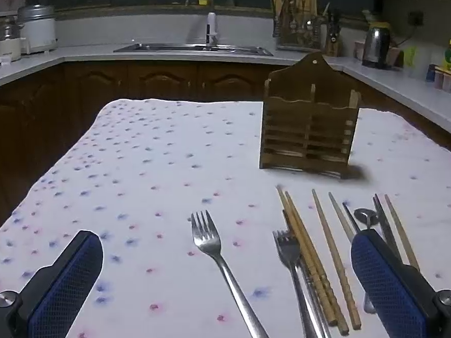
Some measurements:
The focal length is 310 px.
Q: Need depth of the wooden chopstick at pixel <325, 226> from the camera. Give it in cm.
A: The depth is 36cm.
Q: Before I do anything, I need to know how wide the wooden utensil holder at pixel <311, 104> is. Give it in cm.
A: Best guess: 14cm.
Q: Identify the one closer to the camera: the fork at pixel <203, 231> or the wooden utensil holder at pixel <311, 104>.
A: Closer: the fork
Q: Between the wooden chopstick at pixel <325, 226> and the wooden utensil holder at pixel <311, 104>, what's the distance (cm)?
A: Just about 18cm.
